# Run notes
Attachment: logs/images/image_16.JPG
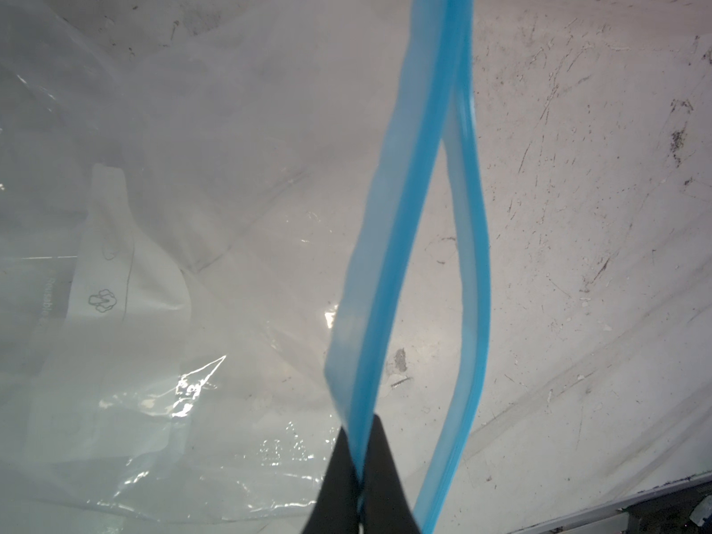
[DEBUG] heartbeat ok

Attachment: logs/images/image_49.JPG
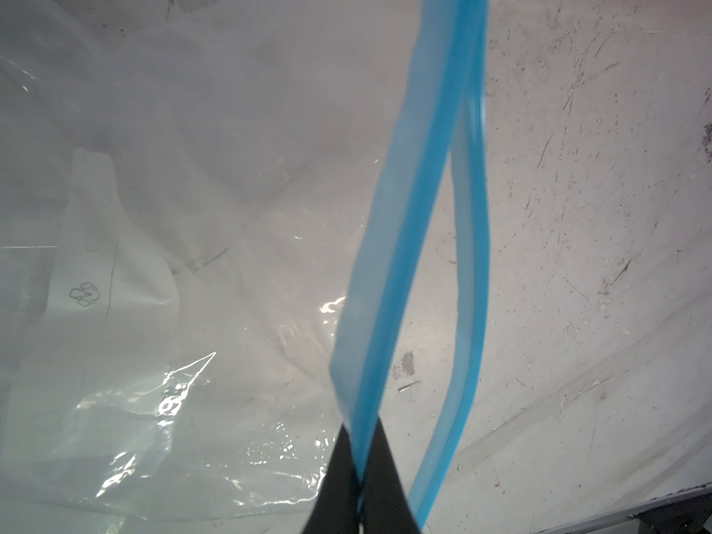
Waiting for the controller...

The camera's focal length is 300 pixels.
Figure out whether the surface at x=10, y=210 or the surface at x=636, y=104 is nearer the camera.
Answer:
surface at x=10, y=210
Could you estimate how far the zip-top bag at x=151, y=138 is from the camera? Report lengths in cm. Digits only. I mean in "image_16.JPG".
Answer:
17.2
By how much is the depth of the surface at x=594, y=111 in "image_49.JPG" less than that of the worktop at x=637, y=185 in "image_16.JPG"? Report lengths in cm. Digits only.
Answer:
3.7
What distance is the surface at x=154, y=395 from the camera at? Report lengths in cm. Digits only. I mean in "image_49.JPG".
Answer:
19.3
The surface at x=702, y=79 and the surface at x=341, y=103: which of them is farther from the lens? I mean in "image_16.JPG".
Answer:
surface at x=702, y=79
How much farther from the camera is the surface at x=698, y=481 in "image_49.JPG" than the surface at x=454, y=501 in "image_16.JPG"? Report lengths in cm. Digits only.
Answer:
4.0
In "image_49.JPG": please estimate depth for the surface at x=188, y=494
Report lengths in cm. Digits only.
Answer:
21.3
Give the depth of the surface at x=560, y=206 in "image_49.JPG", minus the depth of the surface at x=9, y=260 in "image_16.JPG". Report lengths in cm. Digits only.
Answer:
3.8
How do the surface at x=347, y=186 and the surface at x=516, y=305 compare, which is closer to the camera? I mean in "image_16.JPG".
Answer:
surface at x=347, y=186
